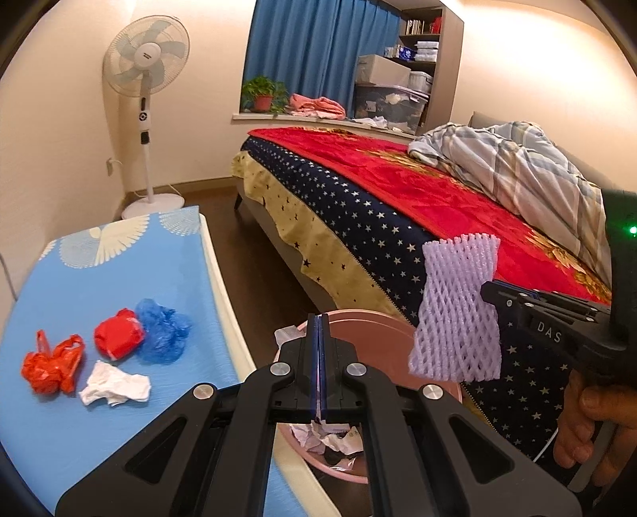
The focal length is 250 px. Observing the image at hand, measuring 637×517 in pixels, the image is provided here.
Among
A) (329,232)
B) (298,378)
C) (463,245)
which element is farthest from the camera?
(329,232)

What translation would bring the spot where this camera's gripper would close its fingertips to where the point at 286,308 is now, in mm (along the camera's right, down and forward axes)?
(-111, 131, 693)

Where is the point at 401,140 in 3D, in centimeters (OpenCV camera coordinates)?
(78.4, -112.3, 202.6)

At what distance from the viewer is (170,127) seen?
43.70 inches

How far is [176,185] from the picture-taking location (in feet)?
4.393

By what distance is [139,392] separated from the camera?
0.177m

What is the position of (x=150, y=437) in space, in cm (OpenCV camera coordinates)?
(-4.5, 4.8, 4.1)

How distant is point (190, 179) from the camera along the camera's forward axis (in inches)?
54.45

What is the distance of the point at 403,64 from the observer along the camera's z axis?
1.951 meters

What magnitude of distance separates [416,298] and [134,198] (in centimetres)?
159.5

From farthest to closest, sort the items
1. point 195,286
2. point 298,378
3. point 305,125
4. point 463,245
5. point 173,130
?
point 305,125
point 173,130
point 195,286
point 463,245
point 298,378

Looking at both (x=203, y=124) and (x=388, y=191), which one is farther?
(x=203, y=124)

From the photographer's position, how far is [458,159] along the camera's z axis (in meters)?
0.705

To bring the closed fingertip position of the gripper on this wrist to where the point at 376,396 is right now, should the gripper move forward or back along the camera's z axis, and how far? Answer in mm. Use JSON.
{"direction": "back", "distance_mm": 66}

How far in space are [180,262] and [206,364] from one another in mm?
207

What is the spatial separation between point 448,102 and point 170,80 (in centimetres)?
258.2

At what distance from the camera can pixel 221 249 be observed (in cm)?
102.8

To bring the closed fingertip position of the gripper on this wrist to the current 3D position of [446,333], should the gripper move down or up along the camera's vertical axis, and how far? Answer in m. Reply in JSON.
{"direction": "down", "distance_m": 0.032}

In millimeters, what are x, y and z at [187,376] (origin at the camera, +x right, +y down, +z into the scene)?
(-147, 130, 224)

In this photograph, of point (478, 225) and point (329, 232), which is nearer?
point (478, 225)

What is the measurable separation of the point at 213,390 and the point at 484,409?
35.5 cm

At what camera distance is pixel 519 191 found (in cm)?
48.8

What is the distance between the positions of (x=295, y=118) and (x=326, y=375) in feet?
5.760

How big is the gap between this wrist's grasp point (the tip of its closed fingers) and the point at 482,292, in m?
0.155

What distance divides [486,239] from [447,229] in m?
0.134

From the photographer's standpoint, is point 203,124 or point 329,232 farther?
point 203,124

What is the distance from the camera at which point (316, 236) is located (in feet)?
1.707
